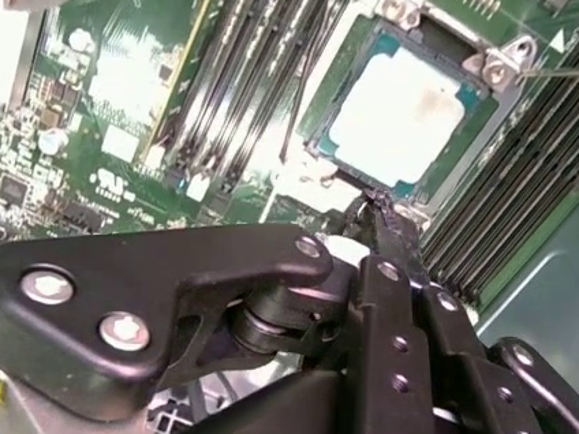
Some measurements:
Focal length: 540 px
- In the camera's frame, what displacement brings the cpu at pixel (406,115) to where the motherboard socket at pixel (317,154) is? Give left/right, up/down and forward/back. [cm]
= left by 4, down by 1, forward by 1
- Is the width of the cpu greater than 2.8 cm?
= yes
